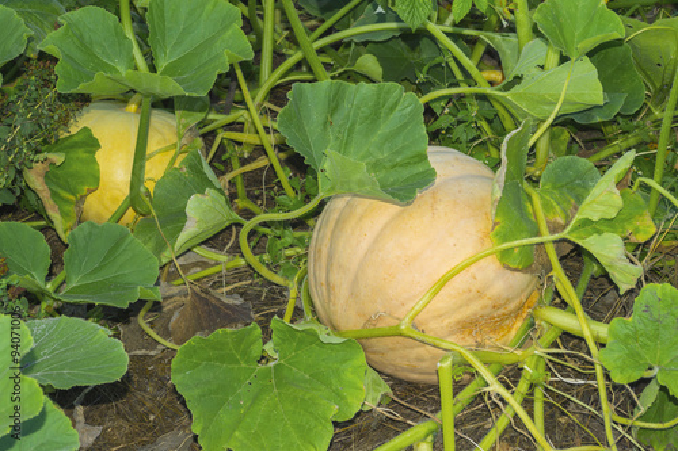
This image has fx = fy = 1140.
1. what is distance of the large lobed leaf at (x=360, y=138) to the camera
5.3 feet, roughly.
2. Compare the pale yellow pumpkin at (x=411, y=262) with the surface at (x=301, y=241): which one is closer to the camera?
Going with the pale yellow pumpkin at (x=411, y=262).
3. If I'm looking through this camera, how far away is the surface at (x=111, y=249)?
5.3 feet.
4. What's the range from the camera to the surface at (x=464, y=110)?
The camera is 6.1 feet from the surface at (x=464, y=110).
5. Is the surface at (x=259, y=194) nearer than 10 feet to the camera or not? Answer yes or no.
Yes.
